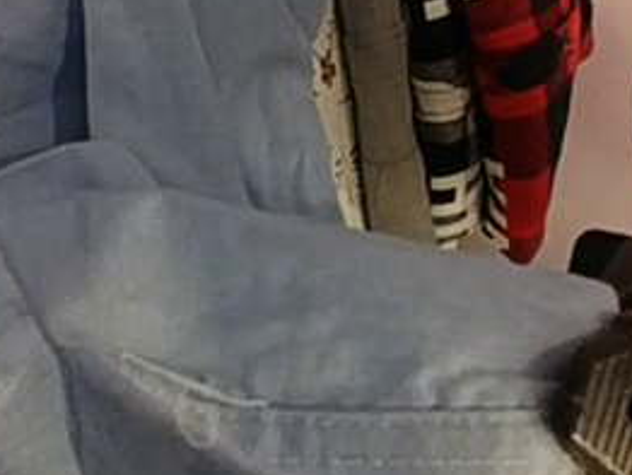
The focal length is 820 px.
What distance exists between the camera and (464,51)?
41.4cm

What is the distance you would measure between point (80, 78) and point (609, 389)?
0.152 meters

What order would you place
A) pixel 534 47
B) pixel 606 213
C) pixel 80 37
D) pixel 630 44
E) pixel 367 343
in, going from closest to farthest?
pixel 367 343 → pixel 80 37 → pixel 534 47 → pixel 630 44 → pixel 606 213

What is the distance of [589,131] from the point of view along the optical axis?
664mm

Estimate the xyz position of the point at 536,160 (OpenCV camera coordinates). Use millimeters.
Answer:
(120, -41, 434)

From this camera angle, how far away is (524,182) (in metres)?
0.441

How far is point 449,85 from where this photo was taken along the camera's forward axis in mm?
421

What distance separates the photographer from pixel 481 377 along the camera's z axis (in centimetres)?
12.4

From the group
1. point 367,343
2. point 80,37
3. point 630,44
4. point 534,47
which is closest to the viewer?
point 367,343

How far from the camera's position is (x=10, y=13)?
18.1 centimetres

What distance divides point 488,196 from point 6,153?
1.096 ft

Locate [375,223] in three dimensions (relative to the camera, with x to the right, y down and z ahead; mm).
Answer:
(32, -8, 448)

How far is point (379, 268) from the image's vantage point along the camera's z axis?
13.1 centimetres

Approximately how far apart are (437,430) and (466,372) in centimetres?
1.1

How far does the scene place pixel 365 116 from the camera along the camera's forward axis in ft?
1.382

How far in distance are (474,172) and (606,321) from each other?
32.8cm

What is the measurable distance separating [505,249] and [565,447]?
357mm

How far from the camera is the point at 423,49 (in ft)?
1.348

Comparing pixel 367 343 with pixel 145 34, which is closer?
pixel 367 343

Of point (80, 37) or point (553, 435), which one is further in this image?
point (80, 37)

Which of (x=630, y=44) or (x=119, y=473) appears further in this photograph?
(x=630, y=44)

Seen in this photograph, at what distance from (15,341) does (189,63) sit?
9.8cm

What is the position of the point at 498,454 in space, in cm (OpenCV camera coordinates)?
(2.7, 3.3, 12.0)
